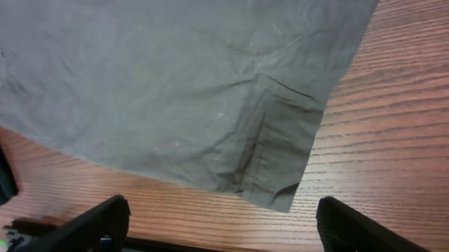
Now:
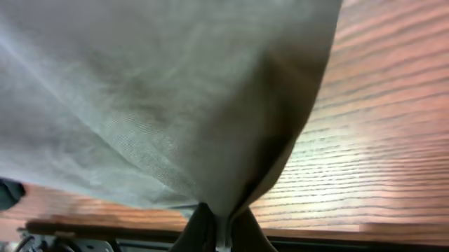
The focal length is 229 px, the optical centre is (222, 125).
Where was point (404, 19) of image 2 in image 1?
[397, 96]
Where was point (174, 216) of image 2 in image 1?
[172, 230]
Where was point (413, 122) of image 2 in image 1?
[395, 177]
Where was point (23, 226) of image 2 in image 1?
[10, 224]
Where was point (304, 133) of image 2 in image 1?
[304, 173]
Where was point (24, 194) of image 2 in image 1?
[16, 193]
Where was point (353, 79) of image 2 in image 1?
[351, 135]
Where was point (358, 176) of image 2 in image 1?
hidden
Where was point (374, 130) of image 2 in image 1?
[364, 178]
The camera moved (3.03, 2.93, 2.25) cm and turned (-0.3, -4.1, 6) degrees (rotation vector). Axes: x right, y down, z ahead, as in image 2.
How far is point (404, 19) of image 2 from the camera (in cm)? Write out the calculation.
In image 1: (397, 96)
Lens distortion: small
Corrected for the turn = (397, 96) rotated by (0.3, 4.1, -6) degrees = (420, 73)
Shift in y = 73 - 19 = 54 px
Pixels from centre = 73 - 125 = -52 px
Depth = (focal length * move down - pixels from centre * move ahead) / shift = (229 * 2.93 - (-52) * 2.25) / 54 = (670.97 - (-117)) / 54 = 787.97 / 54 = 14.6 cm
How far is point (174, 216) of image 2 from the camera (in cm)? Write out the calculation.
In image 1: (172, 230)
Lens distortion: small
Corrected for the turn = (172, 230) rotated by (0.3, 4.1, -6) degrees = (200, 231)
Shift in x = 200 - 174 = 26 px
Pixels from centre = 200 - 222 = -22 px
Depth = (focal length * move right - pixels from centre * move ahead) / shift = (229 * 3.03 - (-22) * 2.25) / 26 = (693.87 - (-49.5)) / 26 = 743.37 / 26 = 28.6 cm
